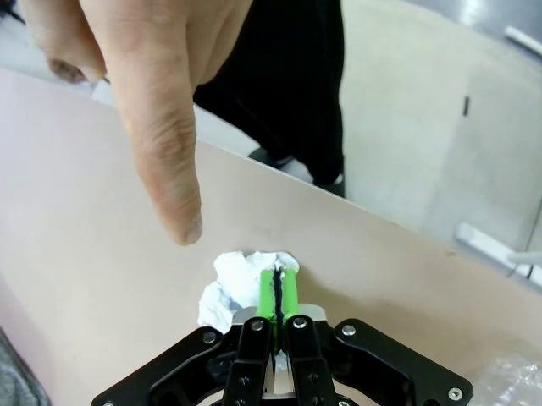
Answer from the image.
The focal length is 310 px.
distance camera to the spot at (x=42, y=261): 0.228 m
more remote of the crumpled white tissue wad near (x=229, y=281) and the spot at (x=456, y=66): the spot at (x=456, y=66)
farther item, the spot at (x=251, y=382) vs the spot at (x=475, y=325): the spot at (x=475, y=325)
real distance the crumpled white tissue wad near (x=229, y=281) to the spot at (x=251, y=382): 0.086 m
depth reading for the spot at (x=531, y=187): 0.866 m
viewer distance to the spot at (x=78, y=102): 0.245 m
